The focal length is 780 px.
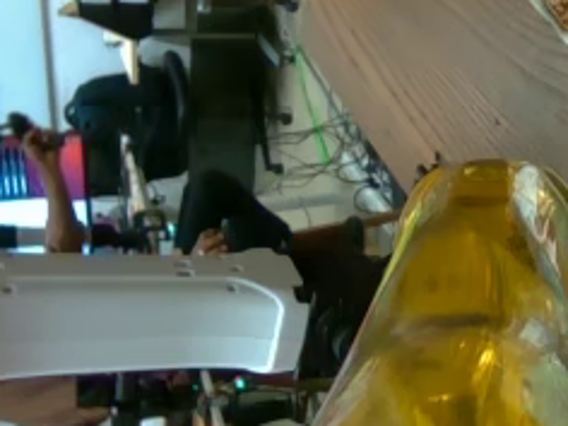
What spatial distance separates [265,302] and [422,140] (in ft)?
0.910

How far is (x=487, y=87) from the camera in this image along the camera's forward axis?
56.0cm

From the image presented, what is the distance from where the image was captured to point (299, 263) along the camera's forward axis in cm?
47.3

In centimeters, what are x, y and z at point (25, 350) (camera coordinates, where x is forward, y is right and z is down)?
(42.8, -12.6, 6.9)

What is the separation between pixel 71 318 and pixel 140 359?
4.3 centimetres

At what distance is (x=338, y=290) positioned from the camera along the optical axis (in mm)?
466

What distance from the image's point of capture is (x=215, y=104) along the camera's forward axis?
4282 mm

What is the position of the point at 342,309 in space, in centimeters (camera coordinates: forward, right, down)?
(46.5, 3.6, 5.7)

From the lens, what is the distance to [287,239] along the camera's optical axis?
0.493 meters

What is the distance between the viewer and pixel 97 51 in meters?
4.902

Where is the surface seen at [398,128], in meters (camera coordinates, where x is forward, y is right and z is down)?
(0.718, 0.107, -0.078)

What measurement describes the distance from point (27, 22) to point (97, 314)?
4661mm

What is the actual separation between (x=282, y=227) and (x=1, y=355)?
16.7 cm

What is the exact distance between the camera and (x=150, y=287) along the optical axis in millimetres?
440

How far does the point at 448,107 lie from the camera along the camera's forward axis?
0.618 m

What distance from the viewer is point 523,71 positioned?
1.676 ft
